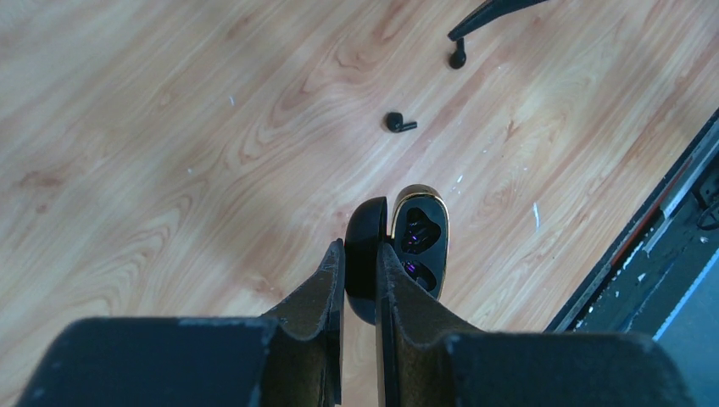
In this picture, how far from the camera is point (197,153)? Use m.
It's roughly 0.288 metres from the lens.
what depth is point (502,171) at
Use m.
Point (502,171) sits about 0.377 metres away.
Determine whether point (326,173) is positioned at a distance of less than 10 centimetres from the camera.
No
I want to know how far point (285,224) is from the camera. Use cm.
Roughly 31.7 centimetres.
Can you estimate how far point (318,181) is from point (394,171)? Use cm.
7.2 centimetres or so.
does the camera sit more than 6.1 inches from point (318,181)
Yes
